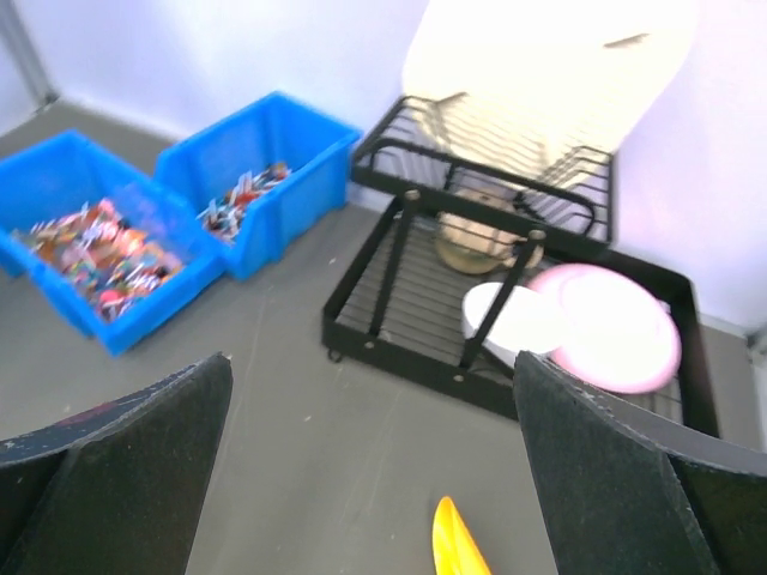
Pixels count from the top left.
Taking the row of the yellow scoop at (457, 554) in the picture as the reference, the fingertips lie above it.
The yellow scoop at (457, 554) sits 30.4 centimeters from the gripper's fingertips.
